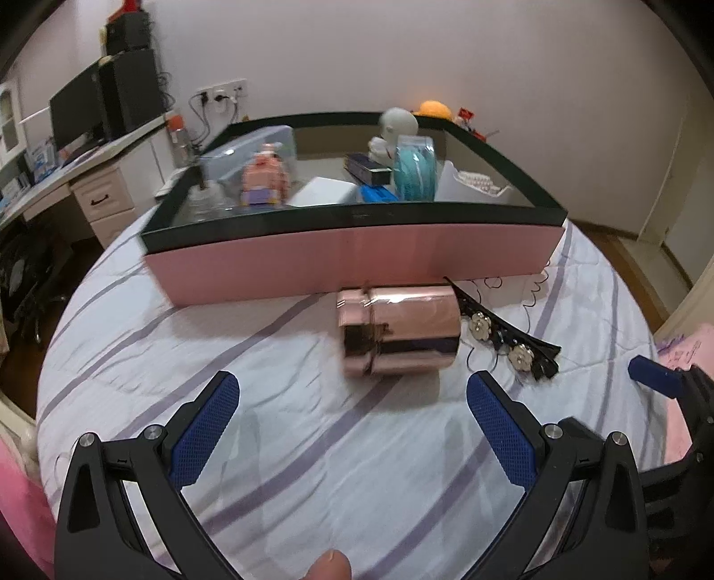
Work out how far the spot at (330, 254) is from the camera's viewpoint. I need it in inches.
5.8in
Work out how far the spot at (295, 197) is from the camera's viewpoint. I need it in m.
0.194m
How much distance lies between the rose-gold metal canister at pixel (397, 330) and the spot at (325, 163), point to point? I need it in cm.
24.9cm
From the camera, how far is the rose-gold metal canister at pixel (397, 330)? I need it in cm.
10.8cm
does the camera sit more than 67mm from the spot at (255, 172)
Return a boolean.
true
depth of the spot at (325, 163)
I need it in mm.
290mm
